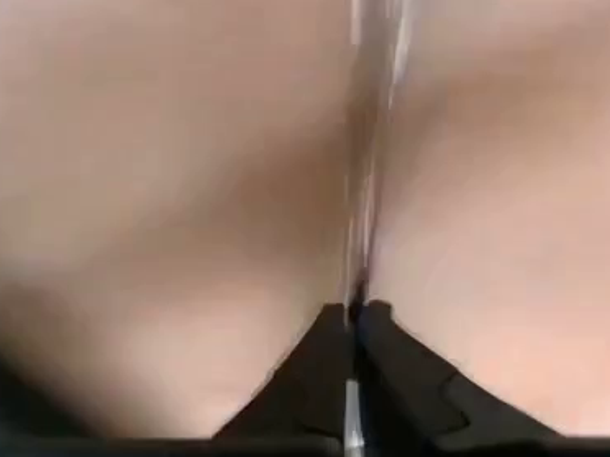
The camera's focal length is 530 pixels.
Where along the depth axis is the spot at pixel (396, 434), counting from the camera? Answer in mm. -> Approximately 69 millimetres
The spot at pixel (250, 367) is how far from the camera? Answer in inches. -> Approximately 4.6 inches
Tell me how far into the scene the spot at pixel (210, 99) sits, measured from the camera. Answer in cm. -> Approximately 8.4 centimetres
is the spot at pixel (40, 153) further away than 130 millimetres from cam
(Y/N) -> N
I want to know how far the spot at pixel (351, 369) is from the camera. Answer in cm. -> Approximately 9.0 centimetres
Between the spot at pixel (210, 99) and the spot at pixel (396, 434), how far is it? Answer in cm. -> Approximately 5.7 centimetres
